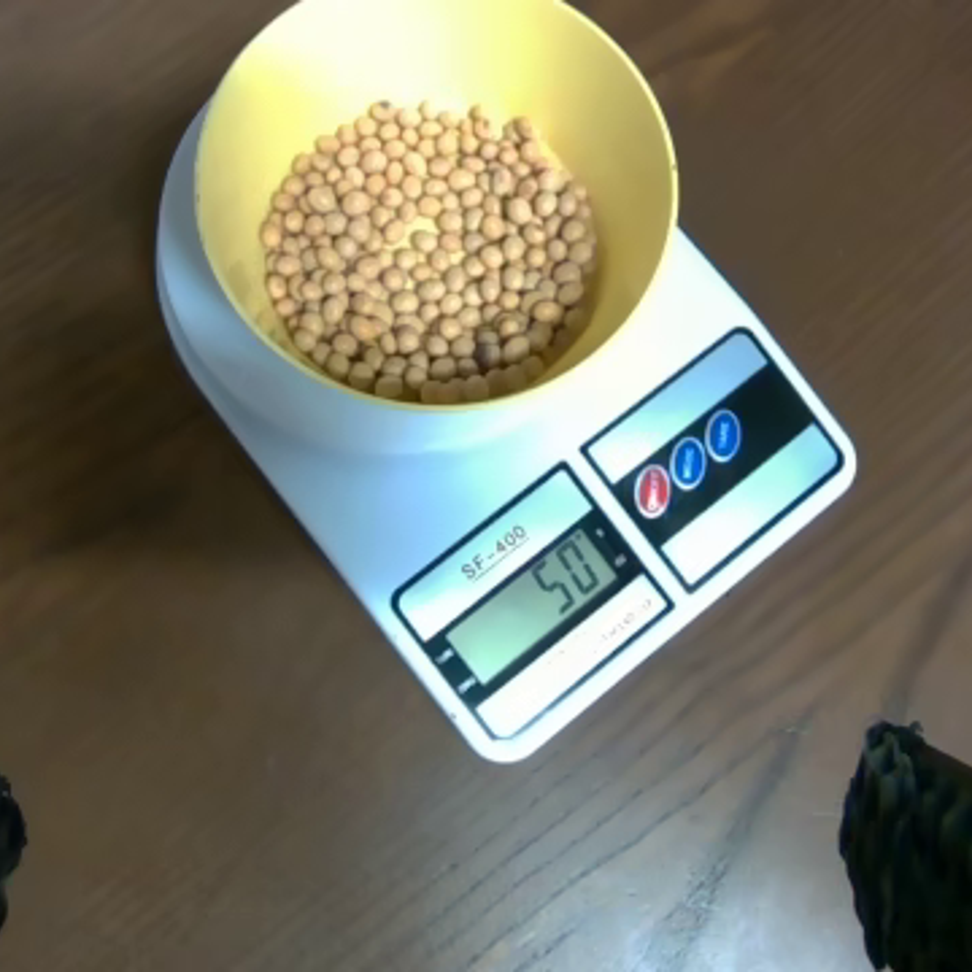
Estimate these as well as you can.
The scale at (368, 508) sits seventeen centimetres from the gripper's fingertips.
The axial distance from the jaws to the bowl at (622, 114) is eighteen centimetres.
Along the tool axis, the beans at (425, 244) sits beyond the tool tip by nineteen centimetres.
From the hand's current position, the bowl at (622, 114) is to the right.
